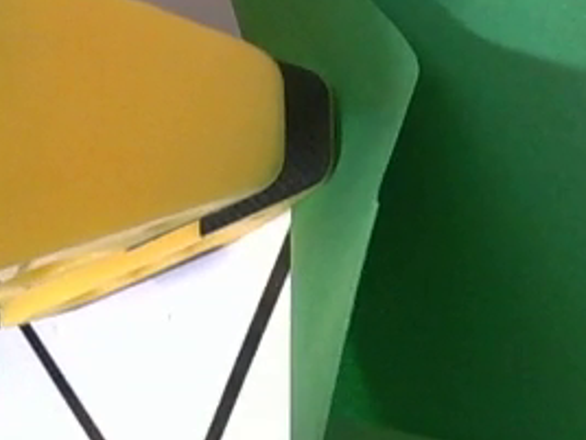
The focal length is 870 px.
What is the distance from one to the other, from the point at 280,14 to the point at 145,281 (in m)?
0.059

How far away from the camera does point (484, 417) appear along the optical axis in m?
0.106

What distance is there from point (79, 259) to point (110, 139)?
19mm

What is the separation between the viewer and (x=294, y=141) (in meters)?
0.108

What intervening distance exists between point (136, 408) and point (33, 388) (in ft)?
0.157

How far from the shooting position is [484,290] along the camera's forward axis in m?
0.108

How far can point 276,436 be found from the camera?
5.34 inches

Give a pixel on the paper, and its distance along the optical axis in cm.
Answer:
(530,213), 10.4 cm

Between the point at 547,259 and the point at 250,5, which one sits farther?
the point at 250,5

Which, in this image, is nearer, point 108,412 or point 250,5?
point 250,5

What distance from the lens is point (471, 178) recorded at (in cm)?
11.1

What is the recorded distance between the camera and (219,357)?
0.491ft

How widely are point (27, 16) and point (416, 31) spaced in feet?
0.191

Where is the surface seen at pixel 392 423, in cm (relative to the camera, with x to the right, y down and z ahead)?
(1.3, 2.7, 11.6)

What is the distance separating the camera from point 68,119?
83 millimetres

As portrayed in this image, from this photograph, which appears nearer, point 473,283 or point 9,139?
point 9,139

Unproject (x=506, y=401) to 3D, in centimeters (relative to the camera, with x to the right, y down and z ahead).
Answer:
(2.6, 2.2, 10.4)

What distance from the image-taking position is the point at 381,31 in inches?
4.83
